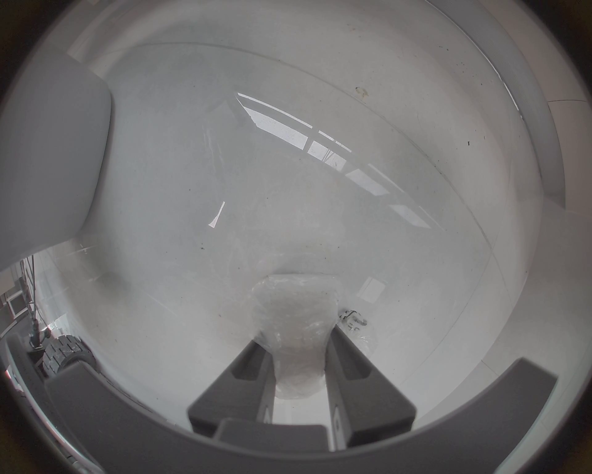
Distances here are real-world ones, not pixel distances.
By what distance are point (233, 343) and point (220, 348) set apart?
0.045 ft

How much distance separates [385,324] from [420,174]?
131 mm

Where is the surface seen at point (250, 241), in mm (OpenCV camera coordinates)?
(-29, 3, 99)

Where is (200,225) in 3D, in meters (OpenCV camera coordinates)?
(-0.062, -0.008, 0.094)

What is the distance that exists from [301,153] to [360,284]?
0.330 ft

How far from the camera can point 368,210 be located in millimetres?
104

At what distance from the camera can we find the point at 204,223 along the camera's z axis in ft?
0.309

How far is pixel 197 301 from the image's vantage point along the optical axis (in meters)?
0.100

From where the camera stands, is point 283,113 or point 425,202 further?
point 425,202

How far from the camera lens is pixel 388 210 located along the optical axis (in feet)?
0.344

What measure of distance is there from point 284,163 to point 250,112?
0.140 feet

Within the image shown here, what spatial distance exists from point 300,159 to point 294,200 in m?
0.027

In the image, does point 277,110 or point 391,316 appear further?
point 391,316

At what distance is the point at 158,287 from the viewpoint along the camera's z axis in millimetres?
96

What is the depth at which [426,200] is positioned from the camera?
0.352ft

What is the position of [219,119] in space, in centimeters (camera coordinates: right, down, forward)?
(-5.0, -7.7, 8.4)

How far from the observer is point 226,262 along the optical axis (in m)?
0.099

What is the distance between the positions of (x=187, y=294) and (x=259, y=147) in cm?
11.3

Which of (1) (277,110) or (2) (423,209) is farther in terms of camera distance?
(2) (423,209)

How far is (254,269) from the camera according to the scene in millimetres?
102

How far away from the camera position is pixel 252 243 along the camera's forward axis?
0.100 metres
